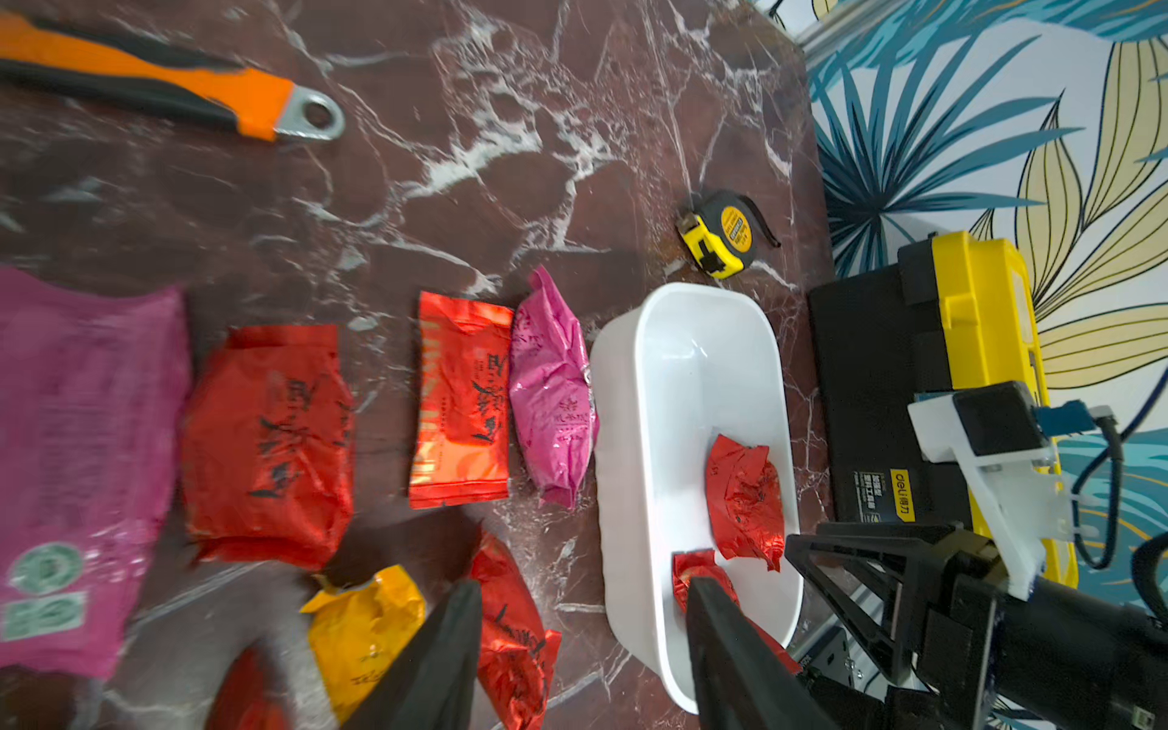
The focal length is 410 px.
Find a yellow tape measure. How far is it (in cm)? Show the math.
Location: (724, 229)
Edges: (705, 199), (746, 266)
Apparent size = sqrt((746 - 705)^2 + (266 - 199)^2) = 79 px
True size: about 6.8 cm
Distance from the camera = focal length * true size / apparent size = 410 * 6.8 / 79 = 35.3 cm
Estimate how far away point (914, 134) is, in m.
0.56
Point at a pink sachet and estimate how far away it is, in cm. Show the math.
Location: (553, 406)
Edges: (510, 395), (589, 382)
Apparent size = sqrt((589 - 510)^2 + (395 - 382)^2) = 80 px
True size: about 4.6 cm
Distance from the camera = focal length * true size / apparent size = 410 * 4.6 / 80 = 23.6 cm
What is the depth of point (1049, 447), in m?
0.19
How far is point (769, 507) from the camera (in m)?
0.32
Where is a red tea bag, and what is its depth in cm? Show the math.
Location: (744, 500)
Edges: (708, 508), (780, 498)
Apparent size = sqrt((780 - 708)^2 + (508 - 498)^2) = 73 px
True size: about 5.7 cm
Distance from the camera = focal length * true size / apparent size = 410 * 5.7 / 73 = 32.0 cm
